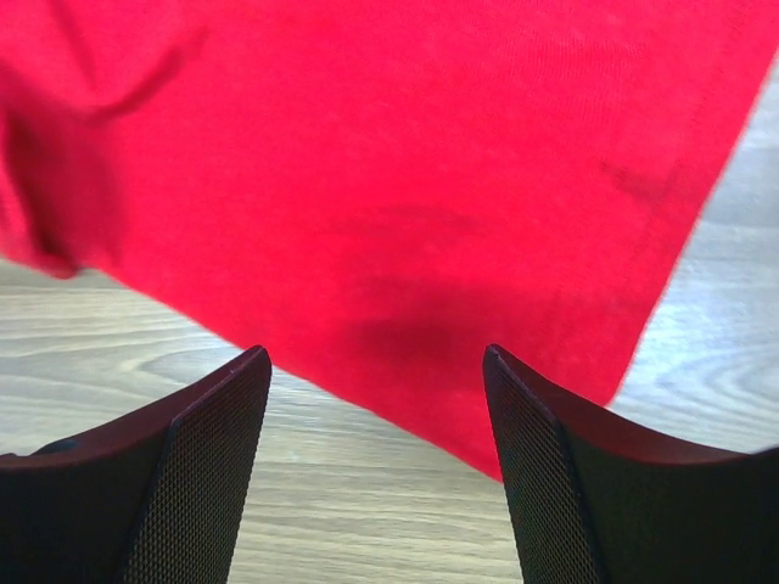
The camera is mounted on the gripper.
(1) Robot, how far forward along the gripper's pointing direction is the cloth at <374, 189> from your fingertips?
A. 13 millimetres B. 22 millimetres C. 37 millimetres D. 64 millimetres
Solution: D
